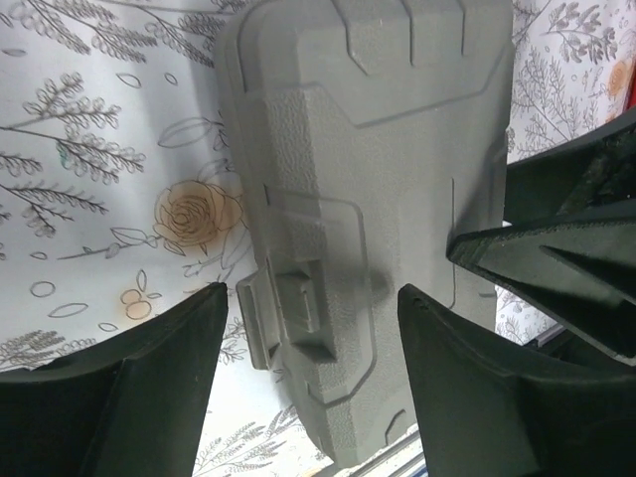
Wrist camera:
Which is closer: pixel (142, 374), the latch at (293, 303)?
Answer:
pixel (142, 374)
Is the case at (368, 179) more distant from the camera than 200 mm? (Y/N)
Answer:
N
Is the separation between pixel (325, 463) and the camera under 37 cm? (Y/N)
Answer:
Y
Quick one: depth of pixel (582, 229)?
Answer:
14.0 cm
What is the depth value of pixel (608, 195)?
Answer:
18.8 cm
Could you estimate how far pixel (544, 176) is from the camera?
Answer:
19.4 cm
